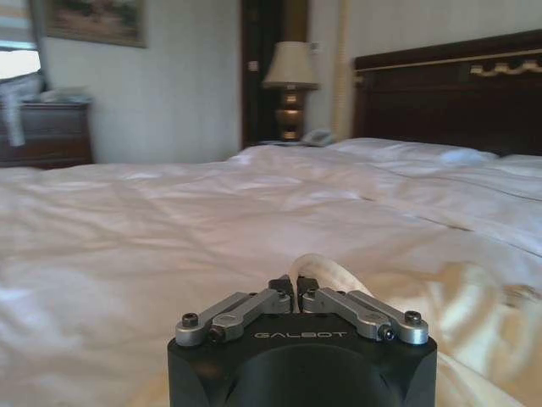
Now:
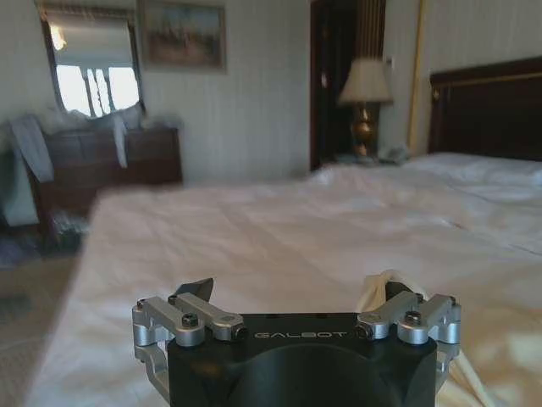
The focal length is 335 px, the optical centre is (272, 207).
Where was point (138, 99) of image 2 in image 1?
[37, 68]
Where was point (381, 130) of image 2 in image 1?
[307, 115]
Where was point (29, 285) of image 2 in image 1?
out of view
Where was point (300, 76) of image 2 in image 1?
[228, 58]
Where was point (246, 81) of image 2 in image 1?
[168, 59]
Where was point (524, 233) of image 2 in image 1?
[428, 204]
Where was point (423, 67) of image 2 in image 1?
[346, 52]
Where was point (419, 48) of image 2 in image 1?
[343, 33]
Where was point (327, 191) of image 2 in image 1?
[242, 170]
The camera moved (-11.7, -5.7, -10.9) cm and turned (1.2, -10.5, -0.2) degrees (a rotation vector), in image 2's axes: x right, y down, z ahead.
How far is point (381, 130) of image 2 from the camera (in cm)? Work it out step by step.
Same point in image 1: (307, 115)
Lens distortion: small
With the camera's turn undone = (307, 115) rotated by (-1.2, 10.5, 0.2) degrees = (371, 120)
Parallax in x = 371 - 381 = -10 px
Pixels from centre = 371 - 272 = 99 px
Depth = (focal length · move right - pixels from centre · move ahead) / parallax = (335 · (-11.7) - 99 · (-10.9)) / (-10) = (-3919.5 - (-1079.1)) / (-10) = -2840.4 / (-10) = 284.0 cm
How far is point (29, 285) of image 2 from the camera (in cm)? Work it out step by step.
Same point in image 1: out of view, so can't triangulate
Estimated depth ≈ 204.2 cm
